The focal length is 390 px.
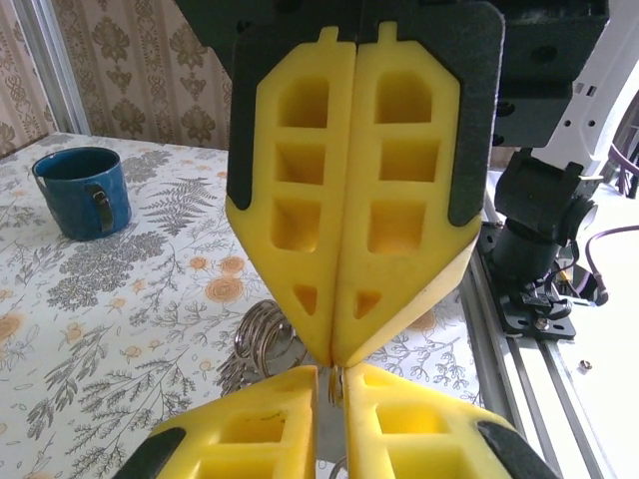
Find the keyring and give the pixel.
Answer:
(262,334)

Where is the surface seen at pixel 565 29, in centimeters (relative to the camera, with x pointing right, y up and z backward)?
(5.6, 4.9, -8.9)

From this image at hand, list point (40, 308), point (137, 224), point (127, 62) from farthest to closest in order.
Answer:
1. point (127, 62)
2. point (137, 224)
3. point (40, 308)

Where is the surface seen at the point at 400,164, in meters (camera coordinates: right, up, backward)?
(0.015, 0.015, -0.077)

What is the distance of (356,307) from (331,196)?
2.2cm

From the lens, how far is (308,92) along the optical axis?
8.0 centimetres

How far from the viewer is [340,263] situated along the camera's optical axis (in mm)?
75

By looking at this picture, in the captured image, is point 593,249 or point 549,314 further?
point 593,249

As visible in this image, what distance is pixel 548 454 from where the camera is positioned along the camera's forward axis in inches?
11.52

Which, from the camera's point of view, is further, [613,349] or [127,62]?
[127,62]

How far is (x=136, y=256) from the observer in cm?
44.9

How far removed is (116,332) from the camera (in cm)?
35.9

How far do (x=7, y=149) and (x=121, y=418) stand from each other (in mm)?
596

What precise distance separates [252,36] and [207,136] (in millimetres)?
721

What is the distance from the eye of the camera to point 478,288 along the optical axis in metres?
0.44

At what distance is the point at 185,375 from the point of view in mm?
328

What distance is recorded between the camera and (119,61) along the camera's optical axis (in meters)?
0.69

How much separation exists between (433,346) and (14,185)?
0.61m
